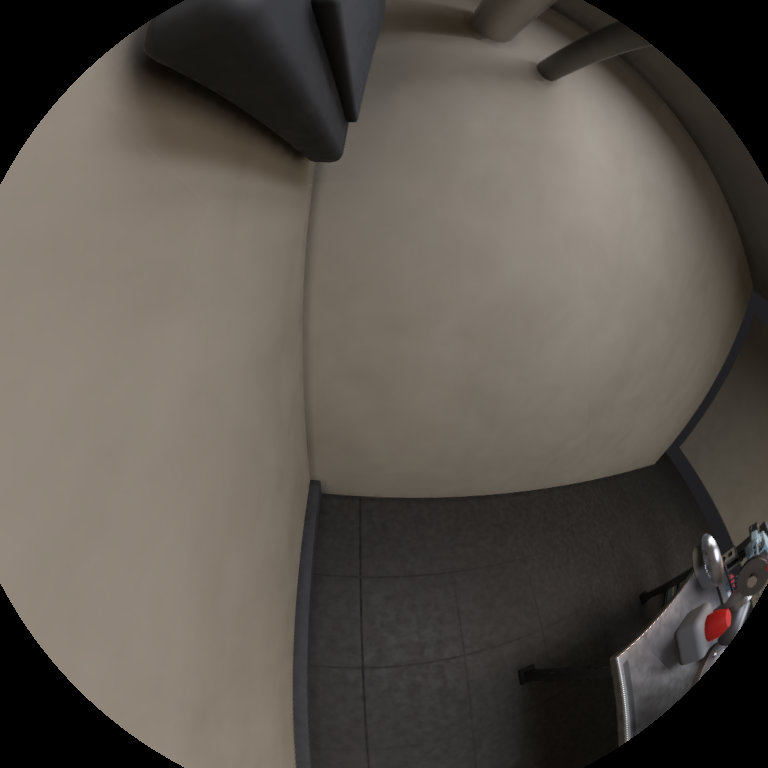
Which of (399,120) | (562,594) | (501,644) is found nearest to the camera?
(399,120)

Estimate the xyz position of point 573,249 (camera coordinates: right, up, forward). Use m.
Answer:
(0.796, 0.565, 0.789)

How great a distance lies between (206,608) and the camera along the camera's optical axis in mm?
230

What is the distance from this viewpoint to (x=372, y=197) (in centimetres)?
70.4

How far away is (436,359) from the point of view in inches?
43.24

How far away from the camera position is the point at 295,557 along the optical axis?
103.9 centimetres

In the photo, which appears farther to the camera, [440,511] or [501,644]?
[440,511]

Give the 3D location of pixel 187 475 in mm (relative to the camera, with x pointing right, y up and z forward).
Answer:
(-260, -121, 261)

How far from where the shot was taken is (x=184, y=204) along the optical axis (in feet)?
0.575

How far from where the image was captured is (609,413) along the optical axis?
142.7cm

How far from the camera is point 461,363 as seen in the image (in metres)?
1.116

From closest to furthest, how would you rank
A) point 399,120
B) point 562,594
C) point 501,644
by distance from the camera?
point 399,120 → point 501,644 → point 562,594

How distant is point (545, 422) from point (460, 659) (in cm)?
157.2

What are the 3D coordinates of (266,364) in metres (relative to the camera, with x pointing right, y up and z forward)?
(-0.287, 0.048, 0.592)

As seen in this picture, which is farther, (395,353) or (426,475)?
(426,475)

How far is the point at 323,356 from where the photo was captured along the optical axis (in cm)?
106.3

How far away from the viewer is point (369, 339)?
1028mm

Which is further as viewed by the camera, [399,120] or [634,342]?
[634,342]

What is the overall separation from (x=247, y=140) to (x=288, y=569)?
133.6cm

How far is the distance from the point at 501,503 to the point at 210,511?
2113 millimetres

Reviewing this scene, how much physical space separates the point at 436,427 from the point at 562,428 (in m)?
0.936

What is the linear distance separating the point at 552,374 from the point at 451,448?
715 mm

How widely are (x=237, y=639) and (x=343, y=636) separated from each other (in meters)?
1.093
